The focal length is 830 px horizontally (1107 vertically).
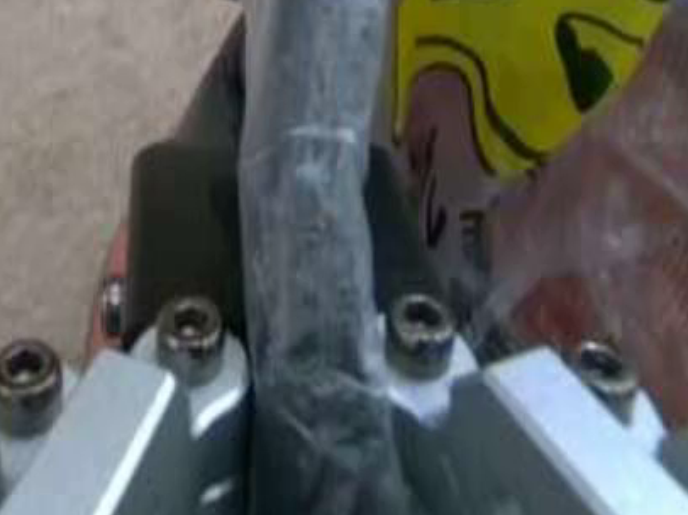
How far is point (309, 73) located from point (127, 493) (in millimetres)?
40

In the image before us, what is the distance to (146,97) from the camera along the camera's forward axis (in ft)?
1.32

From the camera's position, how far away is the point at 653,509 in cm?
7.7

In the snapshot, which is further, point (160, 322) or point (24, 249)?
point (24, 249)

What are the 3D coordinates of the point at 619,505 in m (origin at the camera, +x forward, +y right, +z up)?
(0.077, 0.022, -0.015)

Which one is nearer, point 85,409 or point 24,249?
point 85,409

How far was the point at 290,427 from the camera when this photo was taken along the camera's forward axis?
0.300 feet

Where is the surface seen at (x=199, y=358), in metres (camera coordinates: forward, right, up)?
(0.093, -0.016, -0.008)

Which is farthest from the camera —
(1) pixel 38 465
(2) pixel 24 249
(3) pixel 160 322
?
(2) pixel 24 249

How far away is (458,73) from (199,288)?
11.4 cm

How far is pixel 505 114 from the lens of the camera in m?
0.20

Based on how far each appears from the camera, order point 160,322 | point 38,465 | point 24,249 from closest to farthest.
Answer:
point 38,465
point 160,322
point 24,249

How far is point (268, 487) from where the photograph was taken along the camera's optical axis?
0.09 meters

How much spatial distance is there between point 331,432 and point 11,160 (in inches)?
12.39

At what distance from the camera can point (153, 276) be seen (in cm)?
10.1

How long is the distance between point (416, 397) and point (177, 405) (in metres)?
0.03

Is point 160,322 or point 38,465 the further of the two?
point 160,322

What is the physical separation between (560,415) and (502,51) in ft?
0.39

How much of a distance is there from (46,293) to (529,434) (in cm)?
32.4

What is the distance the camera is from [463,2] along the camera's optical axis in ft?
0.62

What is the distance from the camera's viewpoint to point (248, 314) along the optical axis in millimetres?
98

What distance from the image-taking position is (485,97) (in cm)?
20.2

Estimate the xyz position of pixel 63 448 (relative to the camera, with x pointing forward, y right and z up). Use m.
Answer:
(0.077, -0.026, -0.014)
